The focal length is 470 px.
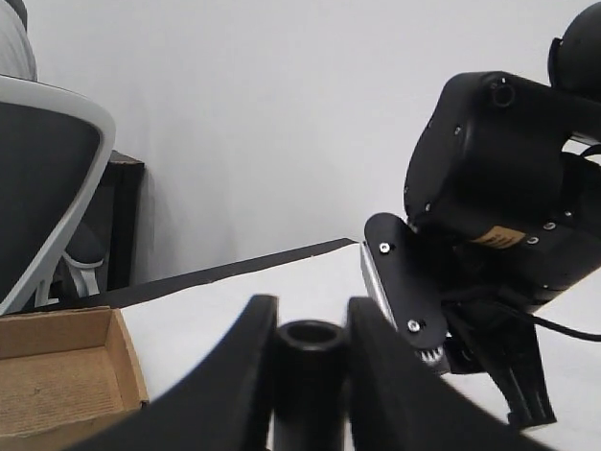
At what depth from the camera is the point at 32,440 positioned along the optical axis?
327 millimetres

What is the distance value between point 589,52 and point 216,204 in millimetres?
1128

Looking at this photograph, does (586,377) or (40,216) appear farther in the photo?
(40,216)

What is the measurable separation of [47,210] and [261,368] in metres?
0.772

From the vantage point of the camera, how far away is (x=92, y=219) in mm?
1504

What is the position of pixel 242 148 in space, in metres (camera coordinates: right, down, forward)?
(-0.145, -0.191, 1.164)

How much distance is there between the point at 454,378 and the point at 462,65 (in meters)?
0.498

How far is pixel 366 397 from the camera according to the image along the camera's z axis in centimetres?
9.1

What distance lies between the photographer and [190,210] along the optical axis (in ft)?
4.468

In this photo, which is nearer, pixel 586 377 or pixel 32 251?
pixel 586 377

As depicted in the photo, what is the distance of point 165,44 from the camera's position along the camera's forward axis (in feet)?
4.308

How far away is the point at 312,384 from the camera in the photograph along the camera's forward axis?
0.334 ft

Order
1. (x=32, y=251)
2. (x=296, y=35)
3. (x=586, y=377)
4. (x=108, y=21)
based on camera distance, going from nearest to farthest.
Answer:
(x=586, y=377) < (x=32, y=251) < (x=296, y=35) < (x=108, y=21)

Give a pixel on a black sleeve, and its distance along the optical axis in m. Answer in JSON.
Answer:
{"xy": [308, 377], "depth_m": 0.102}

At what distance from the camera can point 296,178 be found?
1059 mm

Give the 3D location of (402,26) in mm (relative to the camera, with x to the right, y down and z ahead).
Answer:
(179, -350, 822)

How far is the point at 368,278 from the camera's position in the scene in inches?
10.25

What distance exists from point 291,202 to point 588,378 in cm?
67.0
